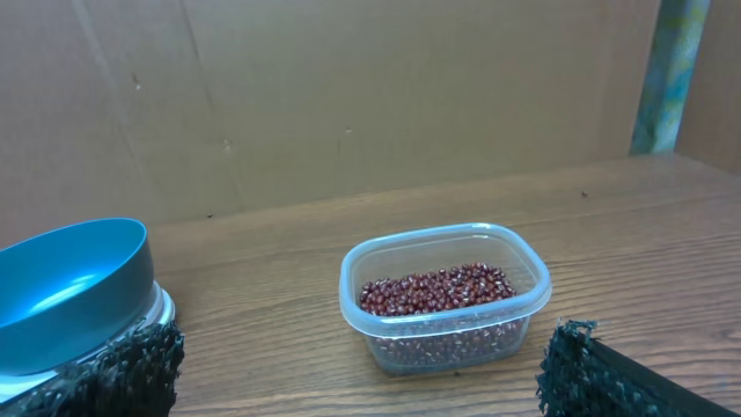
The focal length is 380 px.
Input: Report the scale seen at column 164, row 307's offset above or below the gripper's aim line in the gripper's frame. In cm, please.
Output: It's 18.0 cm down.
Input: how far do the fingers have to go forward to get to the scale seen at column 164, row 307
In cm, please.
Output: Approx. 23.0 cm.
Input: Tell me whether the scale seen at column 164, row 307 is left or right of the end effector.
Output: Pretty sure it's left.
